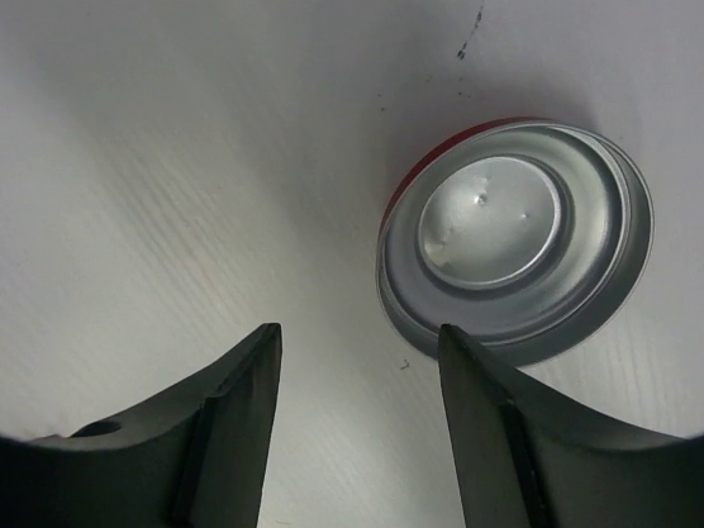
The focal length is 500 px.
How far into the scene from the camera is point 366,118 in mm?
156

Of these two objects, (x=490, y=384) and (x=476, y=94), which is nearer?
(x=490, y=384)

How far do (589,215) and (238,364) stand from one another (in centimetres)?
13.7

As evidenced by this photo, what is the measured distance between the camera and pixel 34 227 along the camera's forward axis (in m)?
0.166

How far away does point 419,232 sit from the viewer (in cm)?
17.7

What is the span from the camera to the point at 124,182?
0.161 m

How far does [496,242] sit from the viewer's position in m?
0.182

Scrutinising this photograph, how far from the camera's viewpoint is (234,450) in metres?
0.095

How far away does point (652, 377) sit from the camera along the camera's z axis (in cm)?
22.2

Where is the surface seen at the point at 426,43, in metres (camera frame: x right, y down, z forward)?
(0.022, -0.066, 0.147)

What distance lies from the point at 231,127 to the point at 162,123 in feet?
0.067

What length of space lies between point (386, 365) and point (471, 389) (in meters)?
0.106

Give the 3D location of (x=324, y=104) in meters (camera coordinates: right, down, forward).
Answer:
(-0.008, -0.049, 0.154)

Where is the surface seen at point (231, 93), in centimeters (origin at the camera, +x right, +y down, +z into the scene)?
(-3.6, -5.1, 15.0)

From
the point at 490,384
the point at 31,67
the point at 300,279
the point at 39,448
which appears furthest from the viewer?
the point at 300,279

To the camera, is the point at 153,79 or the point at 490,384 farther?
the point at 153,79

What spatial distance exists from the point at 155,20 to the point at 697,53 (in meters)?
0.166

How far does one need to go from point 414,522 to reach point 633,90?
8.93 inches

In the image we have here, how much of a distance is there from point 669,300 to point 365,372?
0.130 metres

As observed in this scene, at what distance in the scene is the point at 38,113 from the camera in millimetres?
149

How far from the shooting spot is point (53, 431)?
21.0 centimetres

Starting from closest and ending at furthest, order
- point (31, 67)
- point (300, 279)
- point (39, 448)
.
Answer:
point (39, 448) → point (31, 67) → point (300, 279)

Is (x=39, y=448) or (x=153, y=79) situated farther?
(x=153, y=79)
